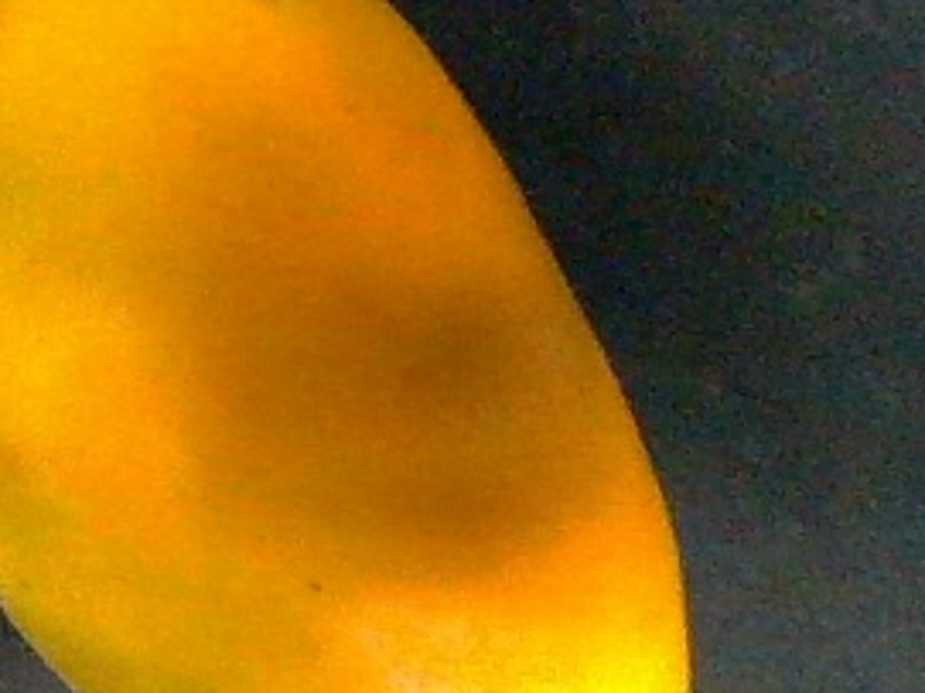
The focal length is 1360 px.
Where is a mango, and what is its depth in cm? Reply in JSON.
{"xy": [271, 428], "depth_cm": 10.2}
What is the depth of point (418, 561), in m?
0.104
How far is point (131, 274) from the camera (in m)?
0.102
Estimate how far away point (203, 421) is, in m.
0.102
